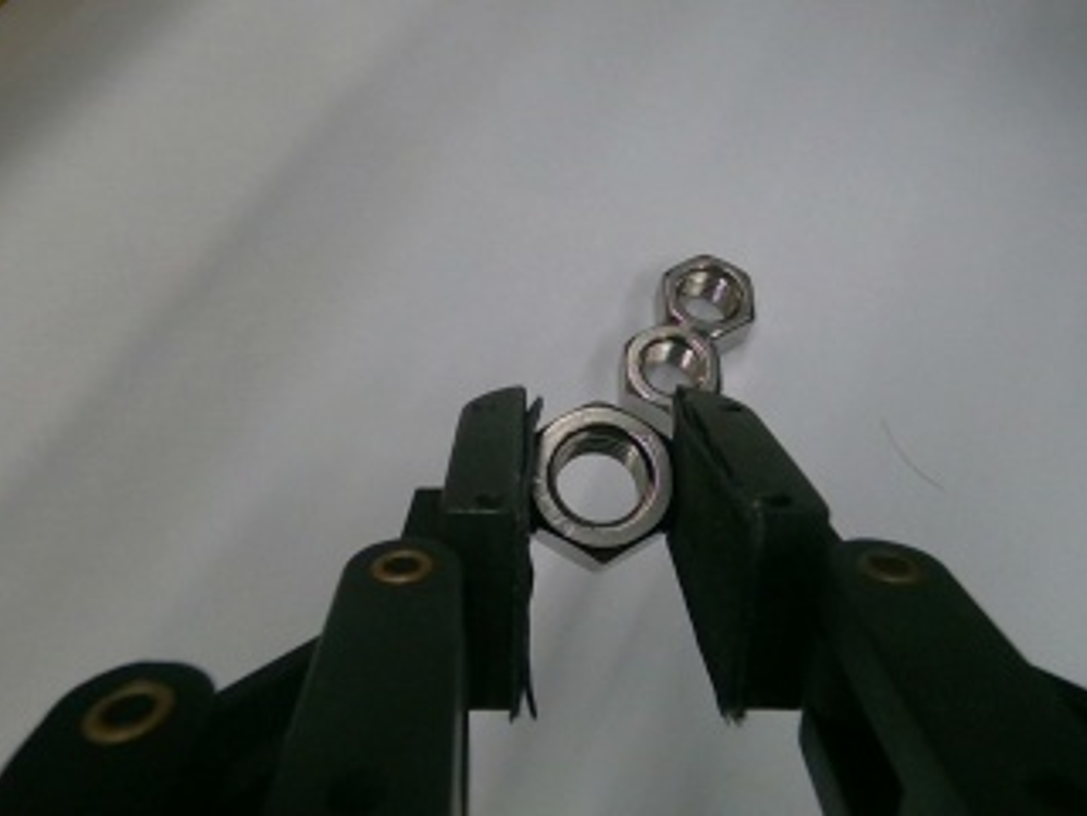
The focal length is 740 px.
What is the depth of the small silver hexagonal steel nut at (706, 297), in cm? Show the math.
True size: about 2.2 cm
Edges: (663, 277), (752, 319)
Apparent size = sqrt((752 - 663)^2 + (319 - 277)^2) = 98 px
Distance from the camera = focal length * true size / apparent size = 740 * 2.2 / 98 = 16.6 cm
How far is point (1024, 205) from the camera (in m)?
0.19
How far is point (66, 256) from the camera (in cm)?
17.9
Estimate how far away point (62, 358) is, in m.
0.17
